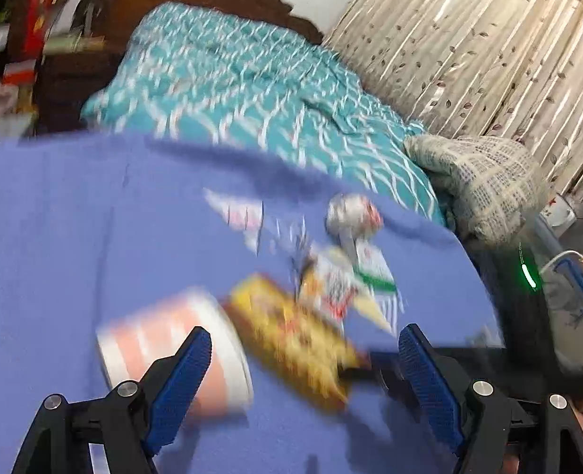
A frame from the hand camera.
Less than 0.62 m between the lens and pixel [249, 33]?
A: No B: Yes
A
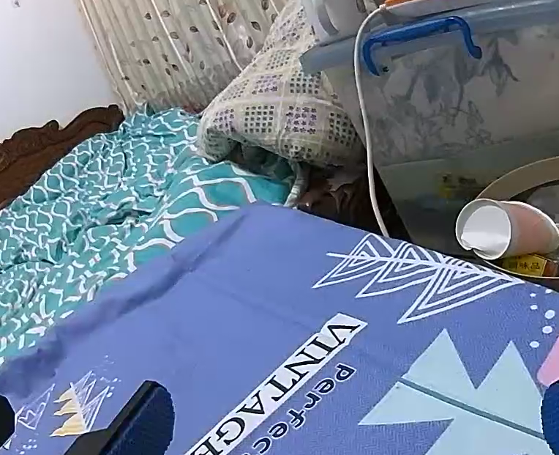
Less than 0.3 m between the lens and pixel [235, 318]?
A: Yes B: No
B
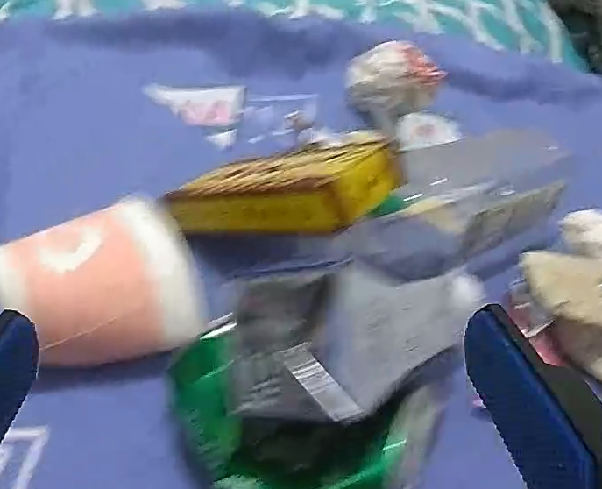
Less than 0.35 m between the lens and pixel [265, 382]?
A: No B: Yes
B
